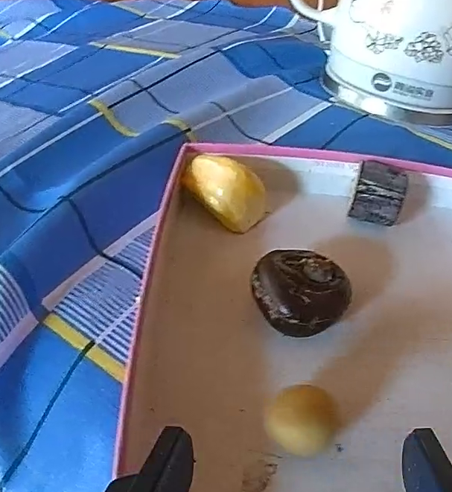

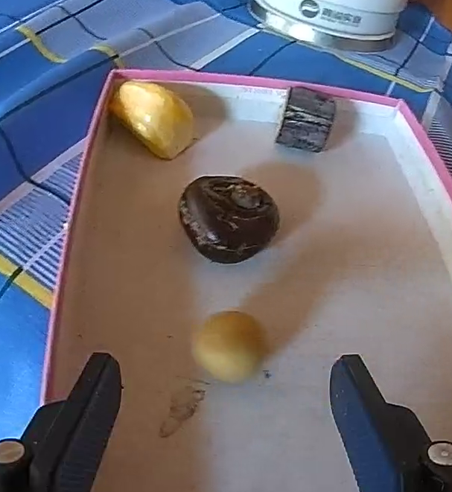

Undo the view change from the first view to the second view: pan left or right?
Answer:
left
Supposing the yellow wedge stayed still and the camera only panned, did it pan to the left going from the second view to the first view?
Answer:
yes
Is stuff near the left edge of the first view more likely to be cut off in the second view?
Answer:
yes
